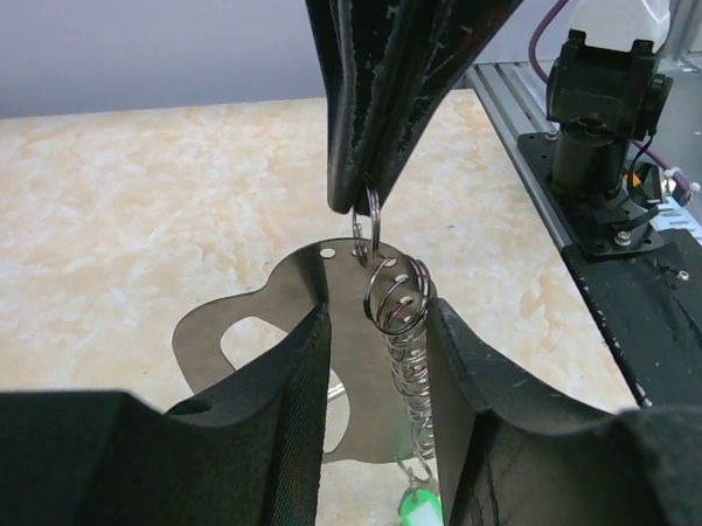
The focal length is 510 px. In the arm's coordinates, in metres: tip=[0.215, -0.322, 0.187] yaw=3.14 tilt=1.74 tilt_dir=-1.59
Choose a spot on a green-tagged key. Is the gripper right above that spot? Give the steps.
Green-tagged key: pixel (418, 503)
Going straight down, the gripper lands at: (380, 311)
Offset right in the image: about 0.009 m
Offset up in the image: about 0.016 m (measured parallel to the ground, though from here the point appears below the landing spot)
Image right, in the arm's axes = (cos(yaw), sin(yaw)) = (cos(3.14), sin(3.14)) = (-1.000, 0.002)
Image up, in the arm's axes = (-sin(yaw), cos(yaw)) = (-0.002, -1.000)
Move = offset right * image right + offset up * image up = 0.009 * (-1.000, 0.002) + 0.016 * (-0.002, -1.000) = (-0.009, -0.016) m
Target = tip + move = (0.215, -0.322) + (-0.009, -0.016) = (0.206, -0.338) m
Length of the move = sqrt((-0.009)^2 + (-0.016)^2) = 0.018 m
Lined up (within 0.02 m)? 0.018 < 0.02, so yes
